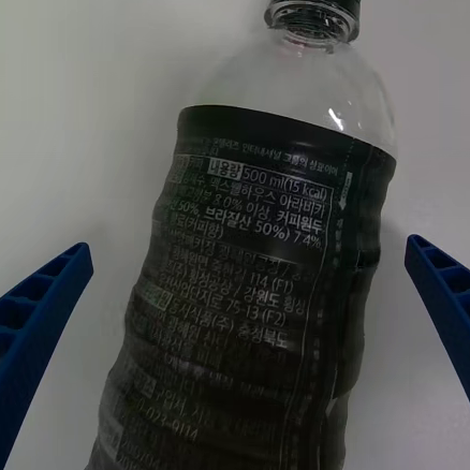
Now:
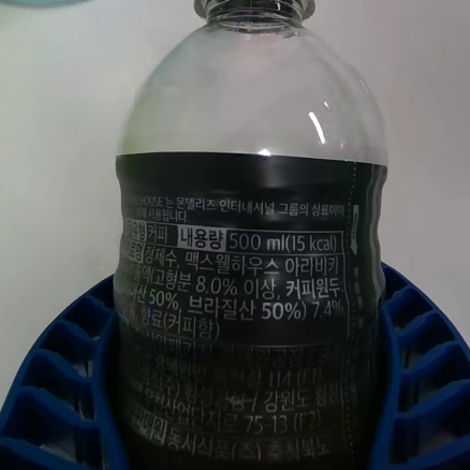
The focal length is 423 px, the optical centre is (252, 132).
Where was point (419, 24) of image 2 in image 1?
out of view
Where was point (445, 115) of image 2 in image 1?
out of view
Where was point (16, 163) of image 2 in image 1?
out of view
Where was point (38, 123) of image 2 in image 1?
out of view
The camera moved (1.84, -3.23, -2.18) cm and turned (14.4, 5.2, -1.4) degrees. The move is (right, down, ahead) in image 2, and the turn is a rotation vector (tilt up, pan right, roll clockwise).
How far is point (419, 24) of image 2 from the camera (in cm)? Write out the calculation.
Same point in image 1: out of view, so can't triangulate
Depth ≈ 25.8 cm
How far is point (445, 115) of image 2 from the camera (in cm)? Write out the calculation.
Same point in image 1: out of view, so can't triangulate
Depth ≈ 22.4 cm
